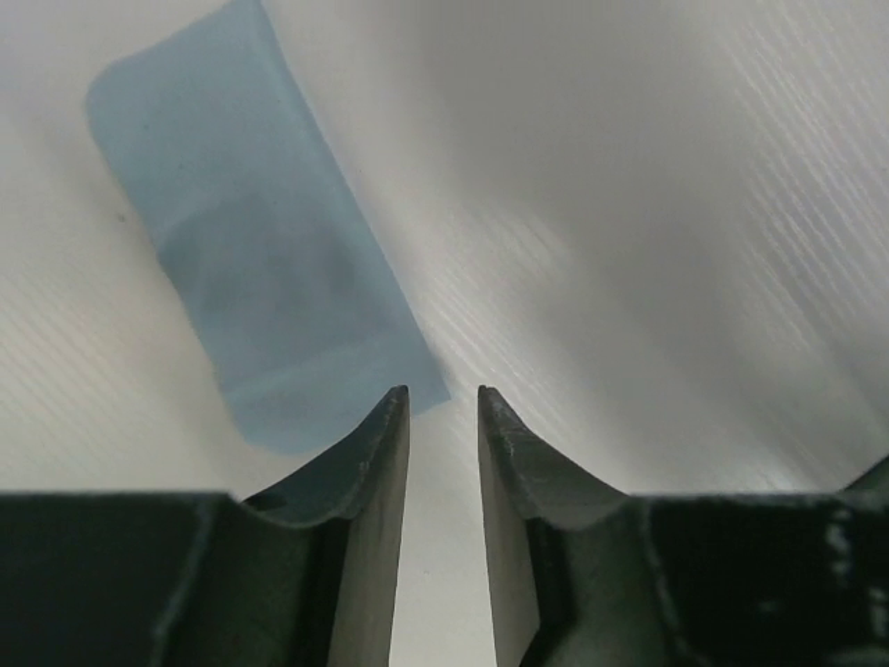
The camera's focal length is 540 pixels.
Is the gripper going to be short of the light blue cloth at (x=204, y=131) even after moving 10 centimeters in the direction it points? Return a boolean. False
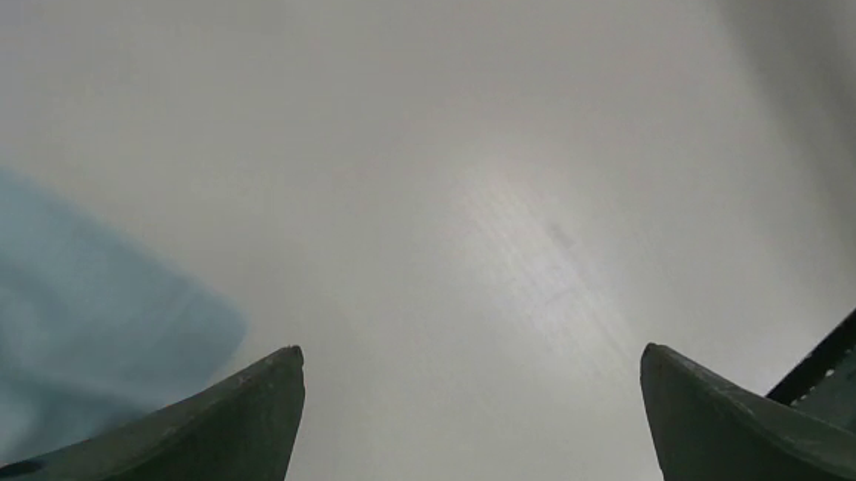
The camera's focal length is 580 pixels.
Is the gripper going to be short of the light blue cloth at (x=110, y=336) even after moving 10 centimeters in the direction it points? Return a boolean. False
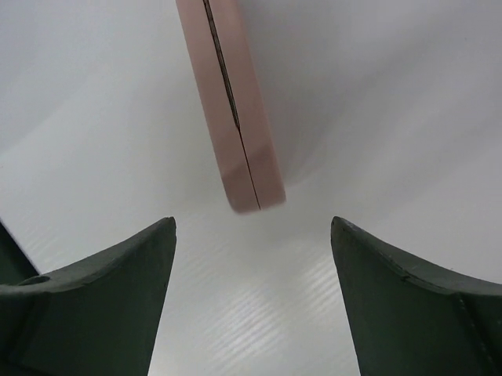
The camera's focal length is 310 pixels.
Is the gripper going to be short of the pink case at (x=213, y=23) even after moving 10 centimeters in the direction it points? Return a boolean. False
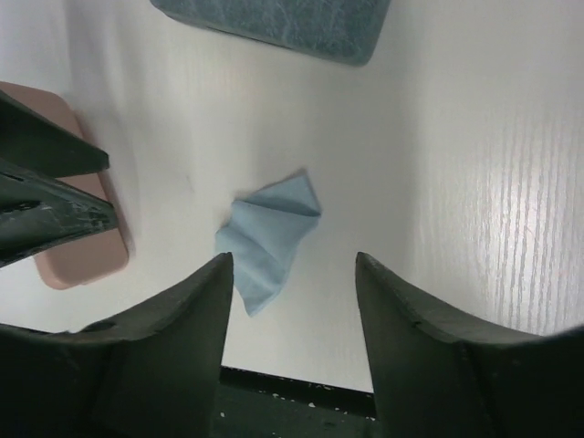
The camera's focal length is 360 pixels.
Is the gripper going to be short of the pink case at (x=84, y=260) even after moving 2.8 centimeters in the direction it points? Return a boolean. True
